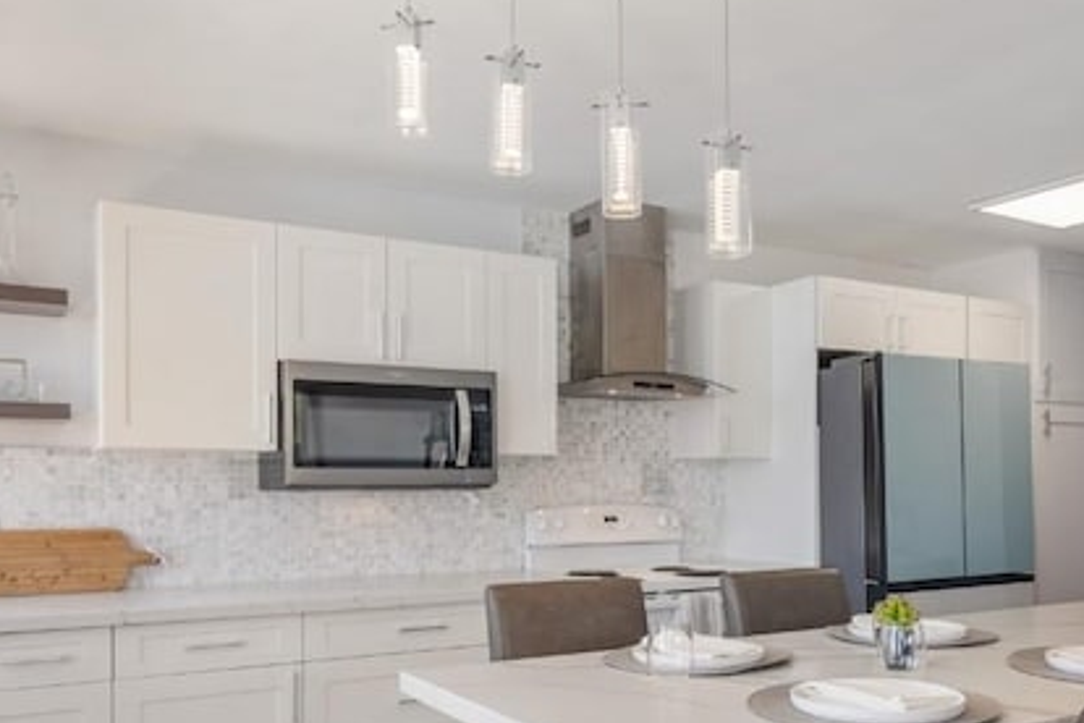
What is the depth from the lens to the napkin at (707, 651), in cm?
190.3
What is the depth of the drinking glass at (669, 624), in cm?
185.5
